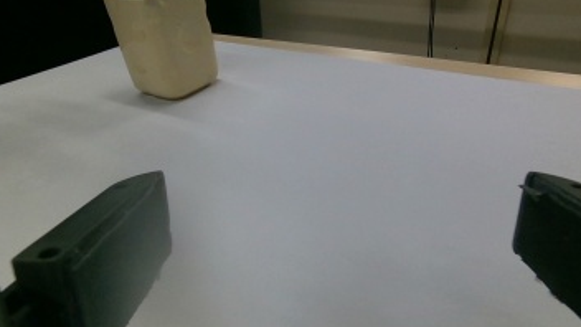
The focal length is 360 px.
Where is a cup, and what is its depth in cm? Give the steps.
Pixel: (160, 25)
Endpoints: (122, 50), (210, 31)
Size in pixels = √((210 - 122)² + (50 - 31)²) = 90 px
Physical size ≈ 9.6 cm
Distance from the camera = focal length · physical size / size in pixels = 360 · 9.6 / 90 = 38.4 cm
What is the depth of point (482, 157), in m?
0.266
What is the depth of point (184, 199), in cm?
25.2
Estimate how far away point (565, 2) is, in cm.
118.6
